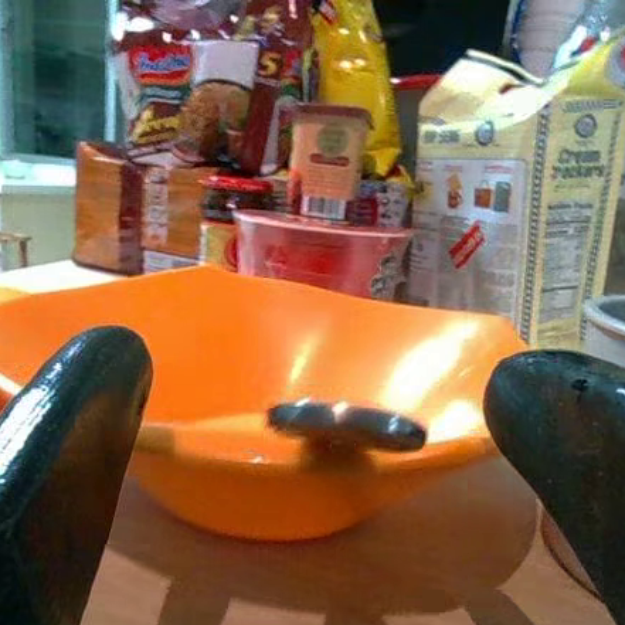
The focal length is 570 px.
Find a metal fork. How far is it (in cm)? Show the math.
Position in the image: (346, 424)
Opposite edges: (267, 416), (426, 433)
Apparent size = √((426 − 267)² + (433 − 416)²) = 160 px
Physical size ≈ 2.7 cm
Depth = focal length × physical size / apparent size = 570 × 2.7 / 160 = 9.6 cm
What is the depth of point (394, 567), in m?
0.17
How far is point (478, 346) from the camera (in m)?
0.23
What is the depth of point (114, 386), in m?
0.09
